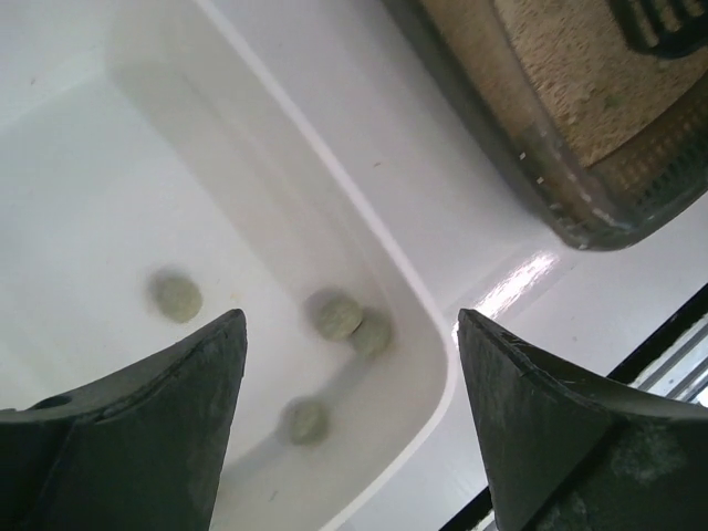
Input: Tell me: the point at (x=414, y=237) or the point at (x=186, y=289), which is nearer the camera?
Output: the point at (x=186, y=289)
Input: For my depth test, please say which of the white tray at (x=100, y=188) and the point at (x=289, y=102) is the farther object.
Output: the white tray at (x=100, y=188)
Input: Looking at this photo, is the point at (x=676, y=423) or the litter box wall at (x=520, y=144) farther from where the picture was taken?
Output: the litter box wall at (x=520, y=144)
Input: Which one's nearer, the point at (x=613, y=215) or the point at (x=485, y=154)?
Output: the point at (x=613, y=215)
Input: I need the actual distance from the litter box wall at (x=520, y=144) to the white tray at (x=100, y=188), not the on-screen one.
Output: 11.7 inches
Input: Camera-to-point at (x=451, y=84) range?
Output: 12.4 inches
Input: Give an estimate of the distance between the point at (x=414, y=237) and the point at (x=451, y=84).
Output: 4.7 inches
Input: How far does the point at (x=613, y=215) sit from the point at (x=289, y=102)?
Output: 9.4 inches
